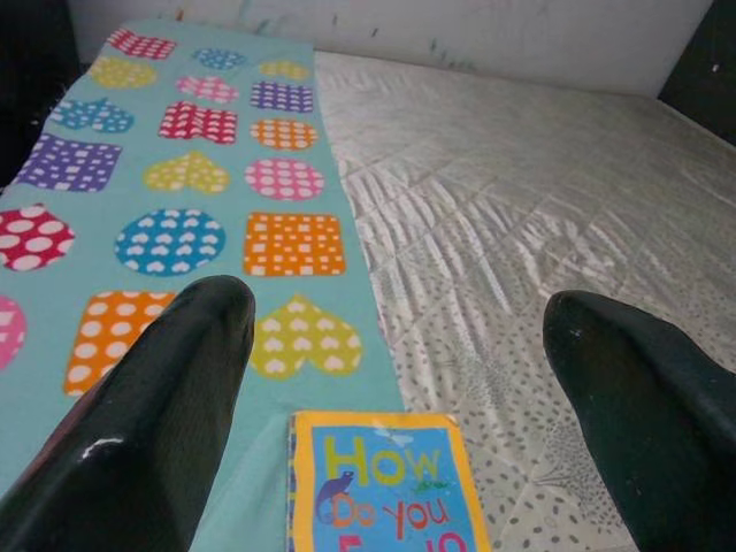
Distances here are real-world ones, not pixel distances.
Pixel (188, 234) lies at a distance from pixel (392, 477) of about thirty-nine centimetres.
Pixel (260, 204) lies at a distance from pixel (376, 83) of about sixty-three centimetres.
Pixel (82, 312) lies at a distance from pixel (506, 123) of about ninety-eight centimetres.
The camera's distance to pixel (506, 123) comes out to one hundred twelve centimetres.
